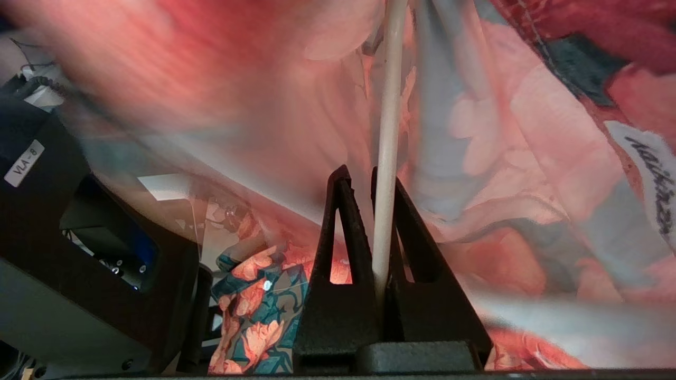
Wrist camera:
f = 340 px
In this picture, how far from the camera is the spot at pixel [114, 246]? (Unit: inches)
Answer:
~17.1in.
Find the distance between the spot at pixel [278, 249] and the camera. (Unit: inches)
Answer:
~16.7in.
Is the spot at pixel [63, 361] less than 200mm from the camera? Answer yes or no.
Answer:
No.
